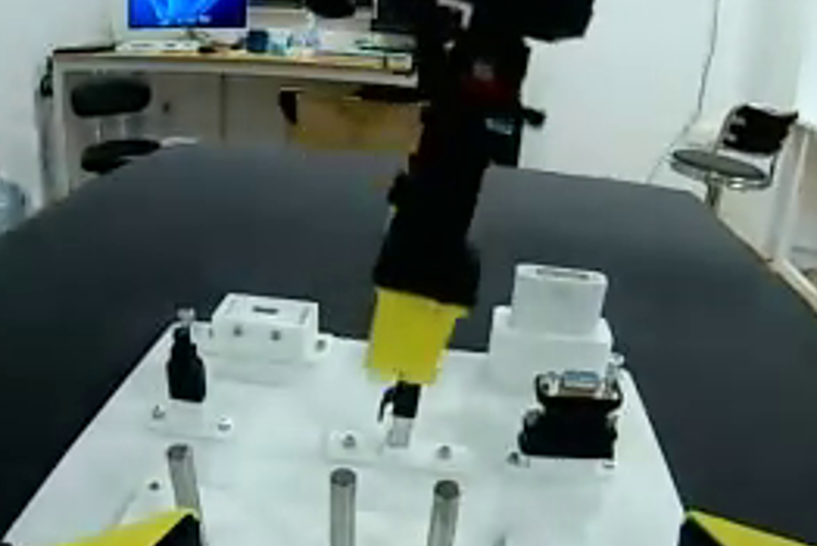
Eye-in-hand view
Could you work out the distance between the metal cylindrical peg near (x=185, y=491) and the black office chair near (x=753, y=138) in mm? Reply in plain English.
It comes to 2192 mm.
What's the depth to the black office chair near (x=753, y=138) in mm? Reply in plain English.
Somewhere near 1980 mm.
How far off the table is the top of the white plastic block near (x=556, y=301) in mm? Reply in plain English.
Its top is 61 mm up.
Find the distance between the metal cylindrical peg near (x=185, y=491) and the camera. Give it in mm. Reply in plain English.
It's roughly 184 mm from the lens.
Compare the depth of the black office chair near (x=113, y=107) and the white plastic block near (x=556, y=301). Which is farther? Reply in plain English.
The black office chair sits farther back.
